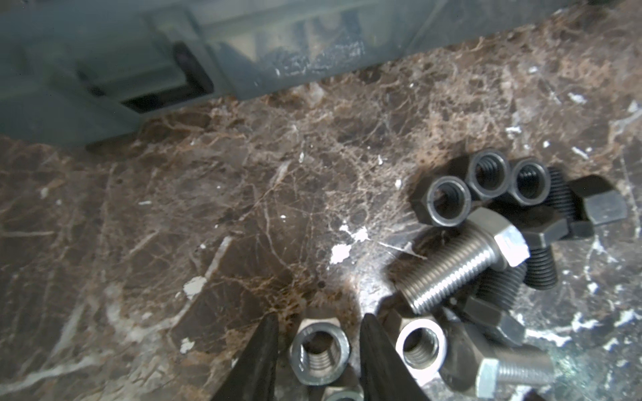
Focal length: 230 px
Scrolling through this picture from its upper end, which of the silver screw at [461, 264] or the silver nut at [319, 350] do you come across first?
Options: the silver screw | the silver nut
Answer: the silver screw
Suppose the silver nut at [319, 350] and the dark nuts at [490, 174] trade spots. Would the silver nut at [319, 350] then be the one farther right in the image?
Options: yes | no
Answer: yes
Rejecting the object shown lower in the frame, which of the dark nuts at [490, 174] or the silver nut at [319, 350] would be chosen?
Options: the silver nut | the dark nuts
Answer: the dark nuts
If the dark nuts at [490, 174] slides left in the image, does the sideways gap between it and the silver nut at [319, 350] get smaller?
Options: yes | no
Answer: yes
Turn the image a quarter turn anticlockwise: which of the dark nuts at [490, 174] or the silver screw at [461, 264] is then nearer the right-hand edge?
Options: the silver screw | the dark nuts
Answer: the silver screw
